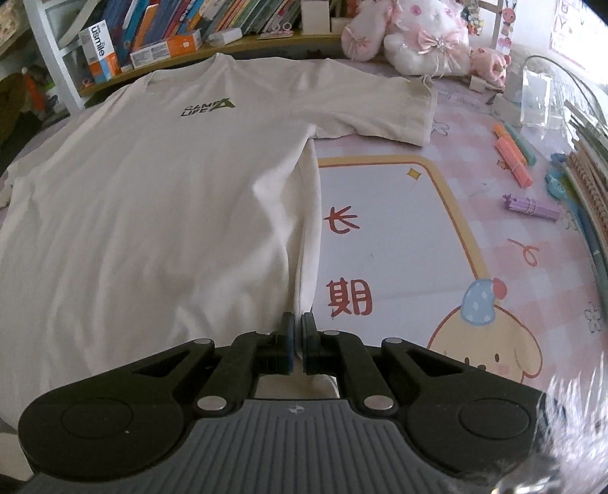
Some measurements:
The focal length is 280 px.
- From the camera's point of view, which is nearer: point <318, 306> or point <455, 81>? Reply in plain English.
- When point <318, 306> and point <455, 81> are compared by distance to the camera, the closer is point <318, 306>.
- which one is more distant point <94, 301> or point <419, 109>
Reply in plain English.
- Of the pair point <94, 301> and point <419, 109>, the one farther out is point <419, 109>.
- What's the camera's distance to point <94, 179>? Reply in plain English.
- From where the picture was taken, point <94, 179> is about 0.27 metres away.
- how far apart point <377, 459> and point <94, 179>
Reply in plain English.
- The actual distance between point <377, 459> and point <94, 179> is close to 0.37 metres.
